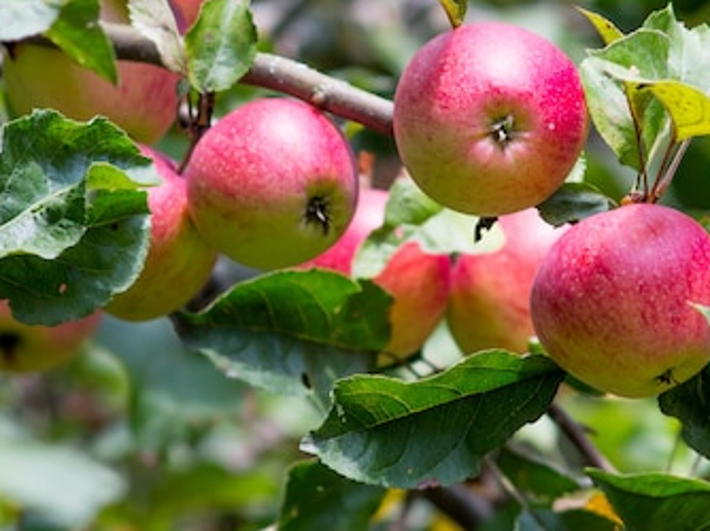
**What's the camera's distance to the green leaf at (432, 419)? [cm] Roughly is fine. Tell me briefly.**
79 cm, roughly.

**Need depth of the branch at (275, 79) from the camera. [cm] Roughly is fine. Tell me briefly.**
84 cm or so.

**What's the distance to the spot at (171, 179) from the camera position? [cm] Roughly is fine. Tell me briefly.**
I'd say 84 cm.

